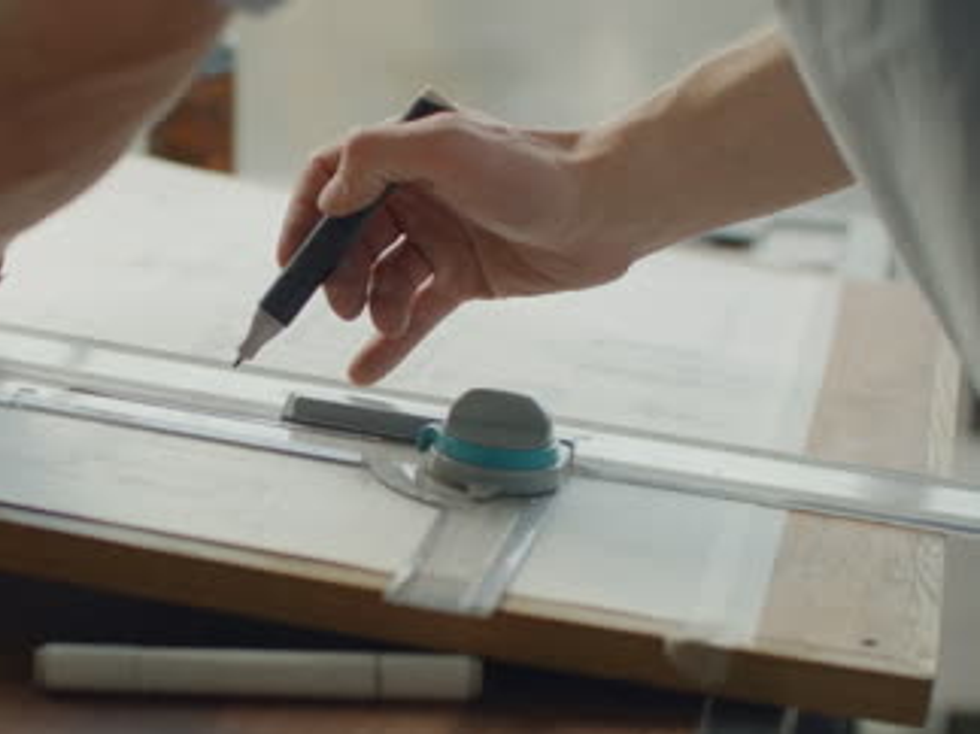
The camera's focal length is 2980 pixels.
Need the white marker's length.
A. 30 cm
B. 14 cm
B
